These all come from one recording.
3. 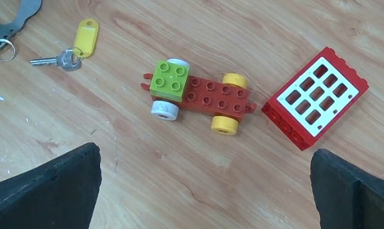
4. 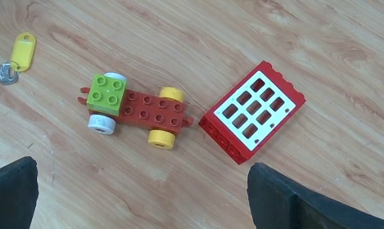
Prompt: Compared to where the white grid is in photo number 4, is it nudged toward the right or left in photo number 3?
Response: right

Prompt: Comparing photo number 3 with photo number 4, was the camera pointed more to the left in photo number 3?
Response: yes

